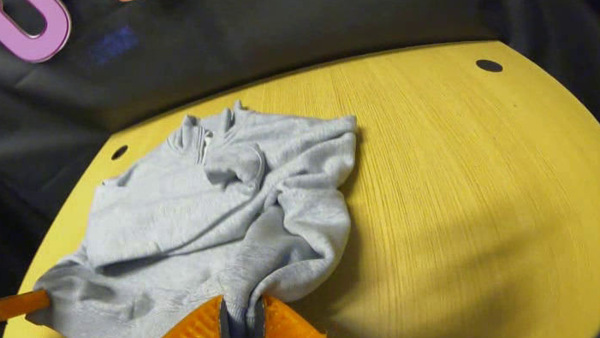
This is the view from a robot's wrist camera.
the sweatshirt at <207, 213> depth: 30.7 cm.
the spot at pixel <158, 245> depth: 29.3 cm.
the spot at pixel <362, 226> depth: 27.6 cm.
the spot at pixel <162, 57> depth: 50.6 cm.
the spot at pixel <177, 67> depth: 53.0 cm.
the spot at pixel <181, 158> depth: 43.9 cm.
